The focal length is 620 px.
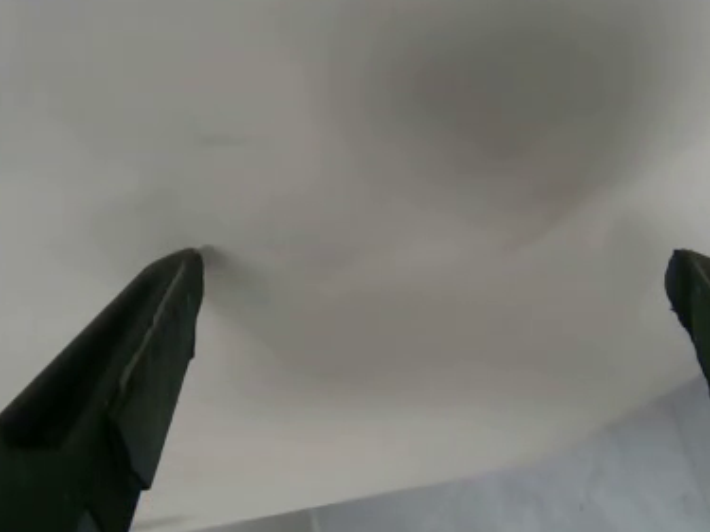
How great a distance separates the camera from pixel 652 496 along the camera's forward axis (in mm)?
628

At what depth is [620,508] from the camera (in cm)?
64.9

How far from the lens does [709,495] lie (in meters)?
0.59

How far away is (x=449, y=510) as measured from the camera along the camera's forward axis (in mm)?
795

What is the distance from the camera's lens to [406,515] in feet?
2.71
